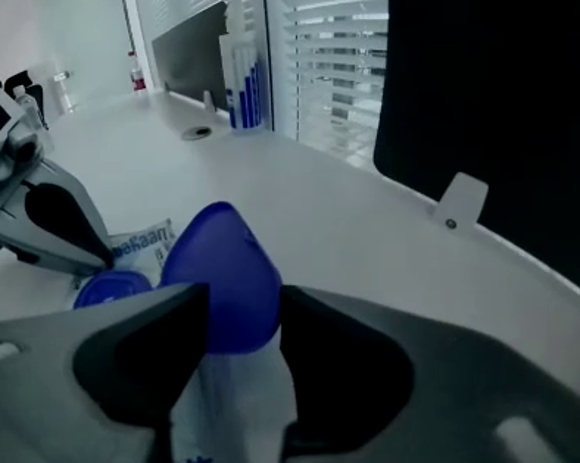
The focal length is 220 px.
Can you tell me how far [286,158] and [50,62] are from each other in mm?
2386

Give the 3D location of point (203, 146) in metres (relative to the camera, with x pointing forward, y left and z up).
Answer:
(0.349, 0.150, 0.147)

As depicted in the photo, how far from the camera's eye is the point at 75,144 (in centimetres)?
38.1

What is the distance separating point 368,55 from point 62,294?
1.371ft

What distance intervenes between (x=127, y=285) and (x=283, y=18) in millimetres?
404

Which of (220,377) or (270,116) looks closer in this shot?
(220,377)

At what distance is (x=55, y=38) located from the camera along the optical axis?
0.721 meters

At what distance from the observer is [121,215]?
0.723ft

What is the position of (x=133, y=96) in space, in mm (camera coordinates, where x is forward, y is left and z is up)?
(778, 765, 641)

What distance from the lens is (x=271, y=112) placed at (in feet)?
1.212

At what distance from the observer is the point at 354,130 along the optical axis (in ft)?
0.943

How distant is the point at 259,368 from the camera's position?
134 millimetres

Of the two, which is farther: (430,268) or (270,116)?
(270,116)

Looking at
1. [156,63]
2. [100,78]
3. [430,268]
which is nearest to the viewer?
[430,268]

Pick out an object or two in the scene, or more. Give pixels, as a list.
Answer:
- lid [221, 272]

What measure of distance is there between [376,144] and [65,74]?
7.941 feet

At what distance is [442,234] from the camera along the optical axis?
8.36 inches

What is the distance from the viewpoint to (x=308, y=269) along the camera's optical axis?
0.617 feet
